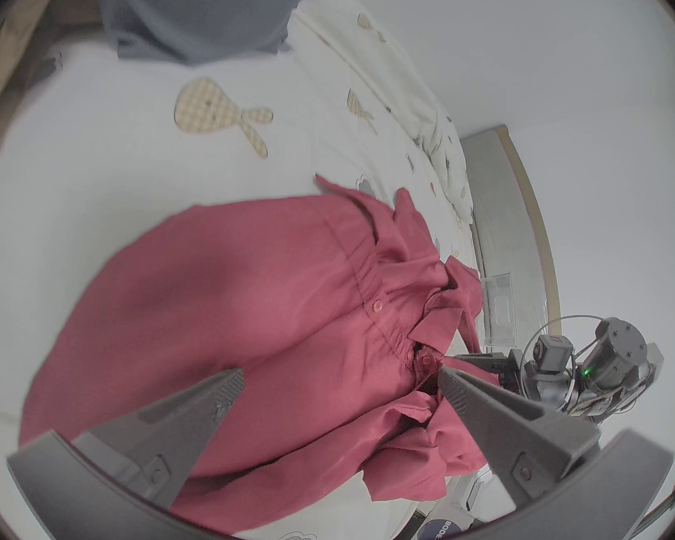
The point at (468, 205) is at a depth of 0.689 m.
From the point at (279, 392) to the point at (436, 123) it is 0.659 m.
distance from the point at (411, 273) to the point at (468, 205) is roughly 0.675 m
The point at (279, 392) appears at a camera distance of 0.116 m.
The distance separating the point at (492, 241) and the point at (378, 341) is roughly 1.136 m.
Comparing the point at (411, 273) and the point at (436, 123), the more distant object is the point at (436, 123).
